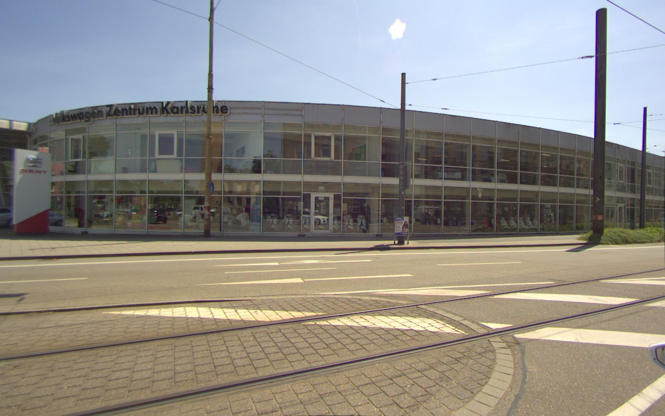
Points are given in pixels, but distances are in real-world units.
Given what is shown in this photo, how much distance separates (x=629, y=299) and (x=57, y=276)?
11621 millimetres

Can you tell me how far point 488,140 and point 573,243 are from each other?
30.0 ft

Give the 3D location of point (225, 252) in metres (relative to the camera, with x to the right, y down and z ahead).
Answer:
(-4.09, 1.51, 12.81)

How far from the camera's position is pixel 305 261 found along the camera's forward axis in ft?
33.7

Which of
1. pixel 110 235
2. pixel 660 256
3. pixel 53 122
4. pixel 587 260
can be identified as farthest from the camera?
pixel 53 122

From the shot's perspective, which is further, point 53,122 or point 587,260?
point 53,122

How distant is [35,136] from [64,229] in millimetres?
7519

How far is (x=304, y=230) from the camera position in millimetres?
18901

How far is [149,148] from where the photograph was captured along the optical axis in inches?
851

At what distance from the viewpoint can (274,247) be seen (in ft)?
45.5

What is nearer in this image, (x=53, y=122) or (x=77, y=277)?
(x=77, y=277)

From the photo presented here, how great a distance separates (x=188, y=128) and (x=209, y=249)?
866 centimetres

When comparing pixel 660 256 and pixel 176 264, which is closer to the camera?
pixel 176 264

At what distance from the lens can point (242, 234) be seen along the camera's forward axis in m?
18.2

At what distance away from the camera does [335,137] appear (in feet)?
76.0

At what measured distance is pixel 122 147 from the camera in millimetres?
20028

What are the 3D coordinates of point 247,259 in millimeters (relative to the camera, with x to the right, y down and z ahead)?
(-2787, 1500, 10902)

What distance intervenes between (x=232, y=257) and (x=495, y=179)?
1854 cm

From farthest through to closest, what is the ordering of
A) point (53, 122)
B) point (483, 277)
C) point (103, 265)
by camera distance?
1. point (53, 122)
2. point (103, 265)
3. point (483, 277)

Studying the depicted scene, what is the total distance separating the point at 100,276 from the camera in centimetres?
791

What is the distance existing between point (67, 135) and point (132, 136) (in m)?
4.20

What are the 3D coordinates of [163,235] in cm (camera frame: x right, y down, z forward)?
(-884, 125, 1761)

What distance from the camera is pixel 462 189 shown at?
889 inches
